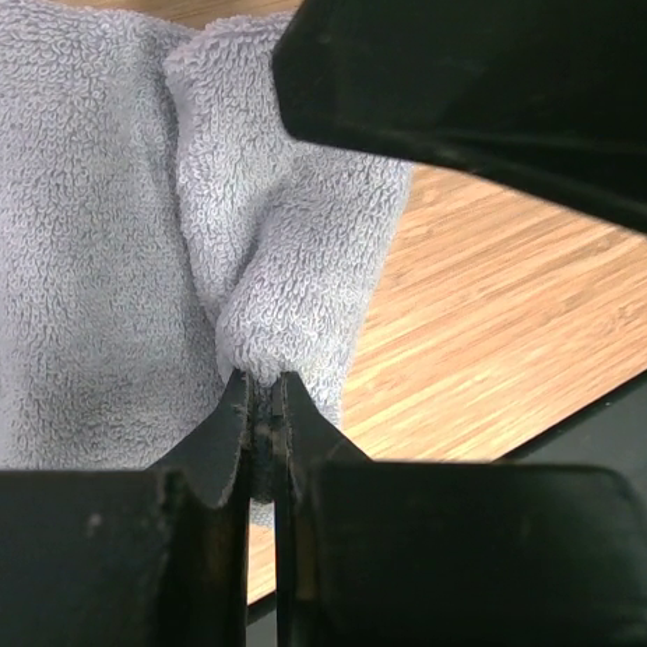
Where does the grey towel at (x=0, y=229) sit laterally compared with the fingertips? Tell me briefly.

Estimate: 63 mm to the left.

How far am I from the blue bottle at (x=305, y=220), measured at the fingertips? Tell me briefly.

I can't spot any blue bottle.

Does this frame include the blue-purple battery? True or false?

False

